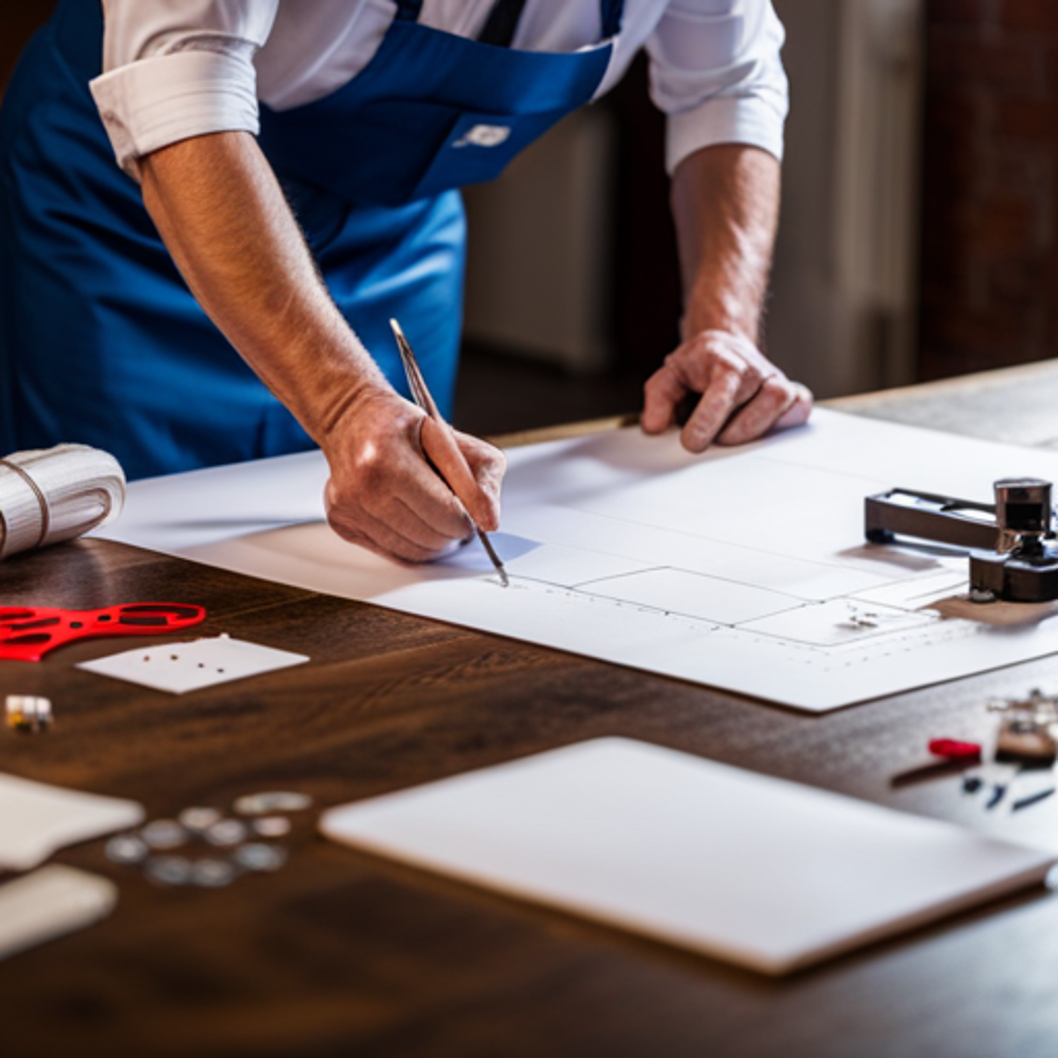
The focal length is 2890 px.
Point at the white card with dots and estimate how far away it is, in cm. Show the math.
Location: (193, 664)
Opposite edges: (79, 668), (306, 658)
Span in the image = sqrt((306 - 79)**2 + (668 - 658)**2) = 227 px
Real span ~ 11.4 cm
Distance = focal length * real span / span in the image = 2890 * 11.4 / 227 = 145.1 cm
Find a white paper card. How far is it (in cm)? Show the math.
Location: (693, 850)
Opposite edges: (327, 813), (1040, 881)
Span in the image = sqrt((1040 - 327)**2 + (881 - 813)**2) = 716 px
Real span ~ 29.6 cm
Distance = focal length * real span / span in the image = 2890 * 29.6 / 716 = 119.5 cm
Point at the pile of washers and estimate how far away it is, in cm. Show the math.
Location: (211, 842)
Opposite edges: (110, 860), (310, 804)
Span in the image = sqrt((310 - 110)**2 + (860 - 804)**2) = 208 px
Real span ~ 8.7 cm
Distance = focal length * real span / span in the image = 2890 * 8.7 / 208 = 120.9 cm
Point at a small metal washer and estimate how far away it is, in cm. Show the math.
Location: (273, 802)
Opposite edges: (236, 806), (310, 798)
Span in the image = sqrt((310 - 236)**2 + (806 - 798)**2) = 74 px
Real span ~ 3.2 cm
Distance = focal length * real span / span in the image = 2890 * 3.2 / 74 = 125.0 cm
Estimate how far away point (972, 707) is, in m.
1.385
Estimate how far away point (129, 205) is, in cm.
216.2
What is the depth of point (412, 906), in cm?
115.9
